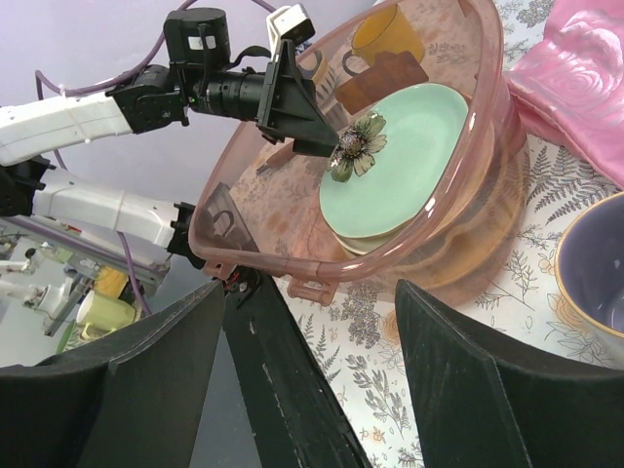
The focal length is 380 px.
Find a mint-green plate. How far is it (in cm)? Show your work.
Position in the image: (425, 114)
Edges: (341, 235), (447, 87)
Span in pixels = √((447 - 341)² + (235 - 87)²) = 182 px
Physical span ≈ 19.6 cm
Depth = focal length · physical span / span in pixels = 380 · 19.6 / 182 = 40.9 cm
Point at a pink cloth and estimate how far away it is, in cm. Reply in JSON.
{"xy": [566, 85], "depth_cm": 38.8}
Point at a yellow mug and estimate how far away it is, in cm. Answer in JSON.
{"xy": [386, 31], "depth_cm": 46.2}
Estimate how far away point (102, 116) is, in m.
0.454
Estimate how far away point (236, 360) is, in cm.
58.7
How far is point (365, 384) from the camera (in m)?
0.408
